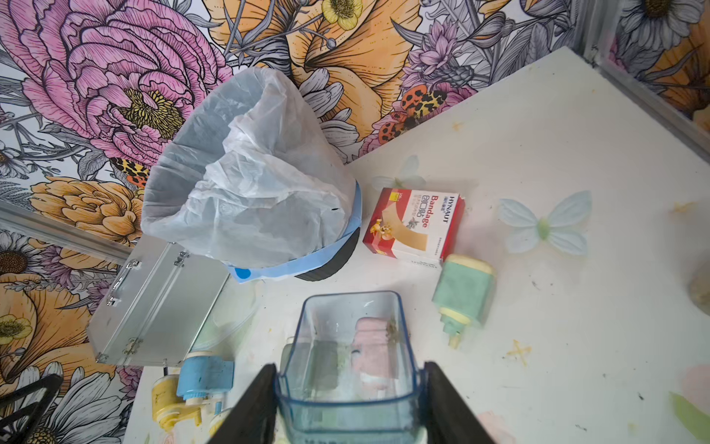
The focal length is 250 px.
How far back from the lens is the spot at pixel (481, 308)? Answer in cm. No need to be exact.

The camera is 27 centimetres from the spot at pixel (481, 308).

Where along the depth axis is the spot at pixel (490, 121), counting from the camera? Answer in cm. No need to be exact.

Approximately 44 centimetres.

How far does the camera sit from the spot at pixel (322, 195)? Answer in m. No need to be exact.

Its depth is about 0.31 metres.

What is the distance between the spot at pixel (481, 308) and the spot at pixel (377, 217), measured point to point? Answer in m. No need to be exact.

Around 0.20 metres.

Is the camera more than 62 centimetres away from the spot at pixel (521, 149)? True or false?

false

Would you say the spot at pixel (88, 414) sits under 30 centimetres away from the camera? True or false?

false

